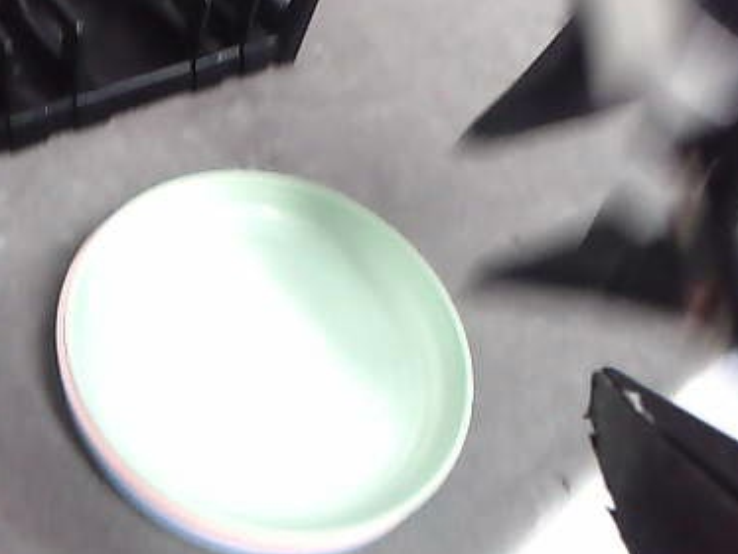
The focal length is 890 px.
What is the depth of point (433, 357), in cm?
49.7
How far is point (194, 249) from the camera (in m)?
0.499
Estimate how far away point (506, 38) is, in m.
0.741
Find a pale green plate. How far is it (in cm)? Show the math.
Location: (265, 351)
Opposite edges: (113, 216), (409, 511)
Size in the image = sqrt((409 - 113)**2 + (511 - 216)**2) = 418 px
Real size ~ 20.3 cm
Distance from the camera = focal length * real size / size in the image = 890 * 20.3 / 418 = 43.2 cm
